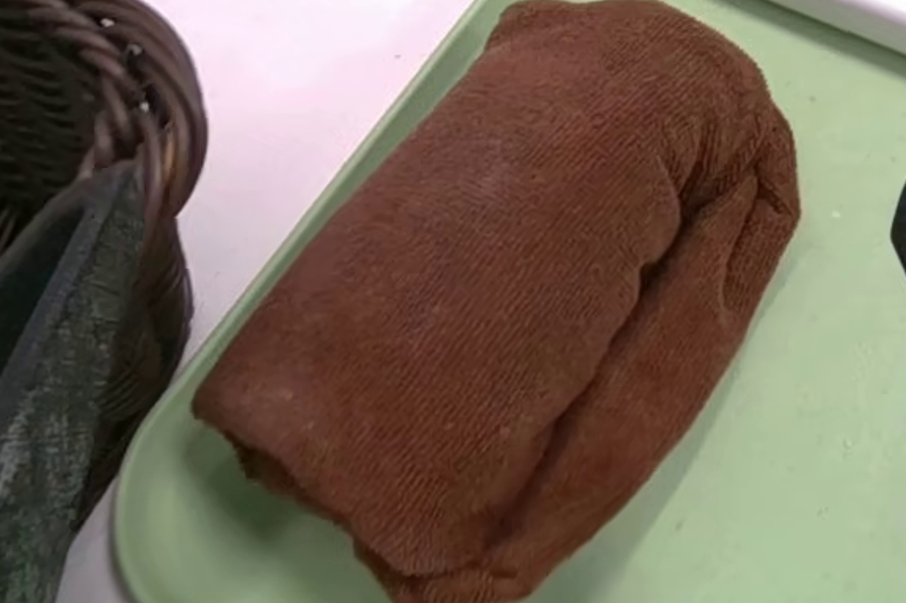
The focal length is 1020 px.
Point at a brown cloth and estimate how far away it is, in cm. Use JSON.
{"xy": [463, 377], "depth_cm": 18.0}
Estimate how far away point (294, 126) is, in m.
0.290
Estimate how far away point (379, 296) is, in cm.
18.7
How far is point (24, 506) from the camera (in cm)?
8.2
